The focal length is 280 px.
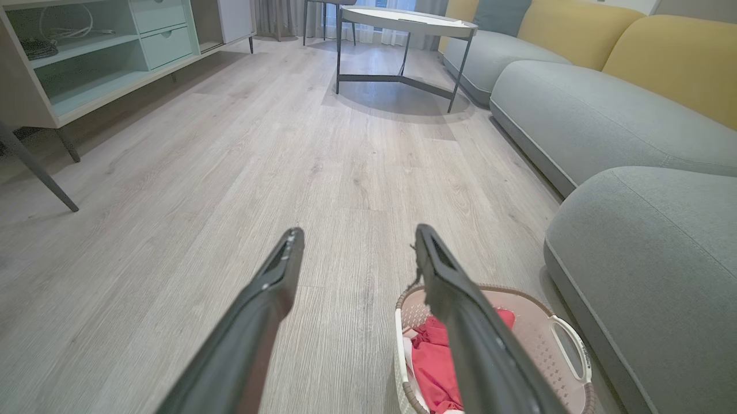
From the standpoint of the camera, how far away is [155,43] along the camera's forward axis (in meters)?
1.286

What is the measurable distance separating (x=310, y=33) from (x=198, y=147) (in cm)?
291.8

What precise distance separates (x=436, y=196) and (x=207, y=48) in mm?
1714

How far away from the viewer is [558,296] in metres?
0.714

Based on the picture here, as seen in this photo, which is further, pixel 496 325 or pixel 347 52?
pixel 347 52

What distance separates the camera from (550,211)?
1016 mm

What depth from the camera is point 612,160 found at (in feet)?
2.731

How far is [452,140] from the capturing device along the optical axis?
1.447m

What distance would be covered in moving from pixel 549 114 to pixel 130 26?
1.818 metres

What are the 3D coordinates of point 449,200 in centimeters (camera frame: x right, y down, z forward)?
(29.6, 1.0, 101.1)

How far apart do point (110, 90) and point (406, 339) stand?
1432 millimetres

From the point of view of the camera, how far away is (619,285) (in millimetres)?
499

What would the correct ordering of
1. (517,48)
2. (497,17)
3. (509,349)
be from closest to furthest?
(509,349)
(517,48)
(497,17)

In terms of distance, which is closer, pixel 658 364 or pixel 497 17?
pixel 658 364

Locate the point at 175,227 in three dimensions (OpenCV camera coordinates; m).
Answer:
(-0.545, 0.087, 0.793)

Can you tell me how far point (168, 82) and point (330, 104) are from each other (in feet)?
3.421

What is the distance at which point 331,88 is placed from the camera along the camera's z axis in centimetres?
191.0

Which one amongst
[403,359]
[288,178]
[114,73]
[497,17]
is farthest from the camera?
[497,17]

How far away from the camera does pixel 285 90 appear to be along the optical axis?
1781 millimetres

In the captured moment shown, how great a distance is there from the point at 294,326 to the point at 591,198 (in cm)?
69.6

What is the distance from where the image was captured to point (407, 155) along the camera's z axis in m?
1.257

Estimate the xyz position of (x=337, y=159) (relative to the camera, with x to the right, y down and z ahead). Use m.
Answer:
(-0.124, -0.158, 1.163)

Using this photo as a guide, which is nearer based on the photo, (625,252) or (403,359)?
(403,359)
